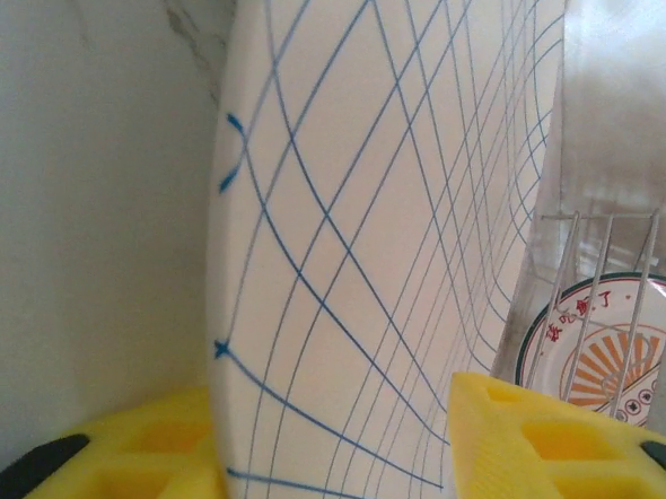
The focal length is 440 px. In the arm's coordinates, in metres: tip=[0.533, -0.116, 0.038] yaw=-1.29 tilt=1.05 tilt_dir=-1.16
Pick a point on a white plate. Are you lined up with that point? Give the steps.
White plate: at (605, 342)
Going straight down, the gripper lands at: (318, 375)
Offset right in the image ≈ 0.278 m
Offset up in the image ≈ -0.129 m (as if seen from straight overhead; perspective puts the point's pixel above the landing spot)
Image right, in the arm's axes = (cos(yaw), sin(yaw)) = (cos(-1.29), sin(-1.29)) = (0.277, -0.961)
Image up, in the arm's axes = (-sin(yaw), cos(yaw)) = (0.961, 0.277)
Move = offset right × image right + offset up × image up = 0.278 × (0.277, -0.961) + (-0.129) × (0.961, 0.277) = (-0.047, -0.303) m
Target = tip + move = (0.533, -0.116) + (-0.047, -0.303) = (0.486, -0.419) m
Distance to move = √((-0.047)² + (-0.303)²) = 0.307 m
Lined up (within 0.02 m)? 0.307 ≥ 0.02, so no
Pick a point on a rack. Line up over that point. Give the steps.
Rack: at (583, 238)
Going straight down, the gripper lands at: (318, 375)
Offset right in the image ≈ 0.318 m
Offset up in the image ≈ -0.064 m (as if seen from straight overhead; perspective puts the point's pixel above the landing spot)
Image right, in the arm's axes = (cos(yaw), sin(yaw)) = (cos(-1.29), sin(-1.29)) = (0.277, -0.961)
Image up, in the arm's axes = (-sin(yaw), cos(yaw)) = (0.961, 0.277)
Move = offset right × image right + offset up × image up = 0.318 × (0.277, -0.961) + (-0.064) × (0.961, 0.277) = (0.027, -0.323) m
Target = tip + move = (0.533, -0.116) + (0.027, -0.323) = (0.560, -0.439) m
Distance to move = √(0.027² + (-0.323)²) = 0.324 m
Lined up before moving (within 0.02 m)? 0.324 ≥ 0.02, so no
